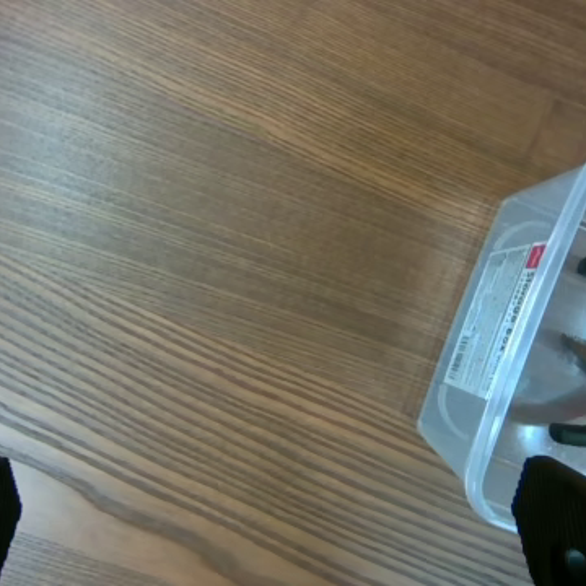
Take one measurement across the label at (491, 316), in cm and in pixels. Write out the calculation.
Real size ≈ 7.8 cm
Opposite edges: (464, 389), (518, 247)
Size in the image = √((518 - 464)² + (389 - 247)²) = 152 px
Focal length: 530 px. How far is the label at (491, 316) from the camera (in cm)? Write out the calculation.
Depth = focal length × real size / size in the image = 530 × 7.8 / 152 = 27.2 cm
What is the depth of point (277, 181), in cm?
31.7
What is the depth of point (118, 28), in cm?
30.6
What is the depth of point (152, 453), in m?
0.32
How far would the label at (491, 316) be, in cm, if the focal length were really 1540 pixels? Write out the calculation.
Depth = focal length × real size / size in the image = 1540 × 7.8 / 152 = 79.0 cm
